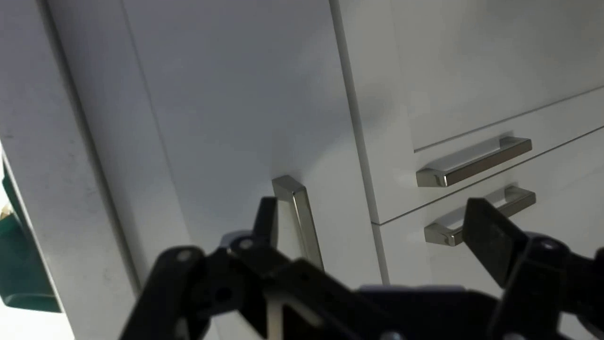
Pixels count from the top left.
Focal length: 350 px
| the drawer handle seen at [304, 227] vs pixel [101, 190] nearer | pixel [101, 190] |
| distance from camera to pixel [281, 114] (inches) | 11.0 |
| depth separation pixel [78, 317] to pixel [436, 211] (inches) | 6.3 |
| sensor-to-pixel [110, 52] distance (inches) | 8.8 |
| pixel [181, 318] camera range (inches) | 3.3 |
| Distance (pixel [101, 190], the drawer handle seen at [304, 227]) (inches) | 5.3 |
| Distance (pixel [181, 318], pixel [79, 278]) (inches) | 6.6 |
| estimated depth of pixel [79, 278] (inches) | 8.2 |
